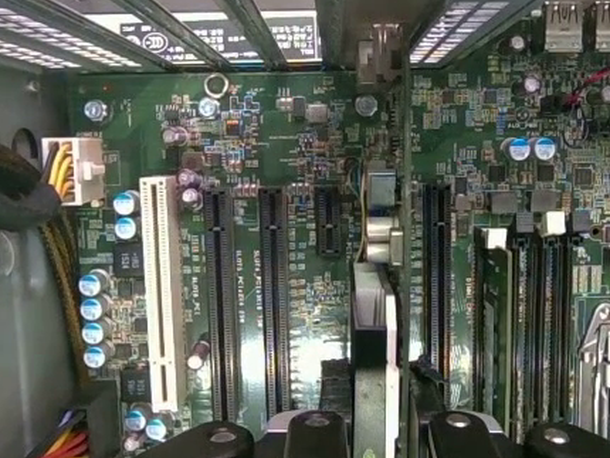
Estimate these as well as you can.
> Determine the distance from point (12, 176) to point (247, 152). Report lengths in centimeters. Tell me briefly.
The real-world distance between point (12, 176) and point (247, 152) is approximately 7.7 centimeters.
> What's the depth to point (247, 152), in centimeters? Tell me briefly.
Along the camera's viewing axis, point (247, 152) is 21.0 centimeters out.
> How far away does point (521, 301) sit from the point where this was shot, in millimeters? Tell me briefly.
In this image, the depth of point (521, 301) is roughly 210 millimeters.
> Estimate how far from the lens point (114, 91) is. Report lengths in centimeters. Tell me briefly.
The z-distance from the camera to point (114, 91) is 21.0 centimeters.
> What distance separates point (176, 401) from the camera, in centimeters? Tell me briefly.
From the viewpoint of this photo, point (176, 401) is 21.2 centimeters away.
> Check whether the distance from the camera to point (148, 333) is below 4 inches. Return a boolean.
False
